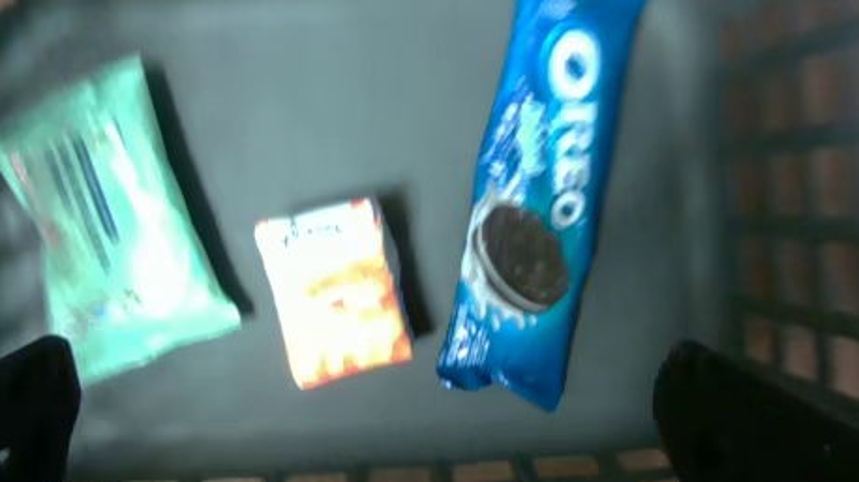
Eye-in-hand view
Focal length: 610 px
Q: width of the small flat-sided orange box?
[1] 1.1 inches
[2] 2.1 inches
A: [2]
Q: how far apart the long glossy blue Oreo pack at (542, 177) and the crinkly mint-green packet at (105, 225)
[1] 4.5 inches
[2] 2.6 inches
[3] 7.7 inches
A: [3]
